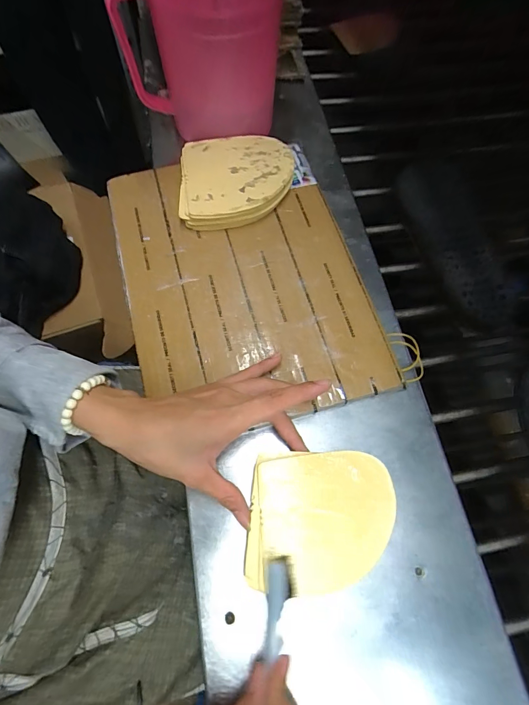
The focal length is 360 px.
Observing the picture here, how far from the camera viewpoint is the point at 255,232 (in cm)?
40.1

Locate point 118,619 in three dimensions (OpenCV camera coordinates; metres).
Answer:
(-0.148, 0.269, 0.359)

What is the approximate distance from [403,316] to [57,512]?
1.372 ft

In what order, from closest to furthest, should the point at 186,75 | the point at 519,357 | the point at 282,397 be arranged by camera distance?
1. the point at 282,397
2. the point at 186,75
3. the point at 519,357

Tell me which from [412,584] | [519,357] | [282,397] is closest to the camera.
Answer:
[282,397]

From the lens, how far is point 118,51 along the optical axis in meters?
0.543

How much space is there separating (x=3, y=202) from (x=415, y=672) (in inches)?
29.34

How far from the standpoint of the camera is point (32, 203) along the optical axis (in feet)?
1.874

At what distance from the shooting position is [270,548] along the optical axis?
11.07 inches

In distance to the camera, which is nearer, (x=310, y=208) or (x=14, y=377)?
(x=14, y=377)

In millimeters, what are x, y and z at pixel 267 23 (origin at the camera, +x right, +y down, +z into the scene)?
(3, -310, 336)

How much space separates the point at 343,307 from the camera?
1.225ft

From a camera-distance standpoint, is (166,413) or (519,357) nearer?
(166,413)

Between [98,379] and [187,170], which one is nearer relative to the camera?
[98,379]

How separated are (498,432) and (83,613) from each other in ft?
1.498

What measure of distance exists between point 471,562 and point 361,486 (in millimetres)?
114

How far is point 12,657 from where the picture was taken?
11.68 inches

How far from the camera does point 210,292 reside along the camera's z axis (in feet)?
1.225

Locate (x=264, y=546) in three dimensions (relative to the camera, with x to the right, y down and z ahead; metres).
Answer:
(0.000, 0.154, 0.282)

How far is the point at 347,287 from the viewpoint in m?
0.381

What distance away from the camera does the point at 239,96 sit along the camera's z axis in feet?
1.310

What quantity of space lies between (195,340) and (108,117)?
1.792 ft

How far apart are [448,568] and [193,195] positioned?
434 millimetres
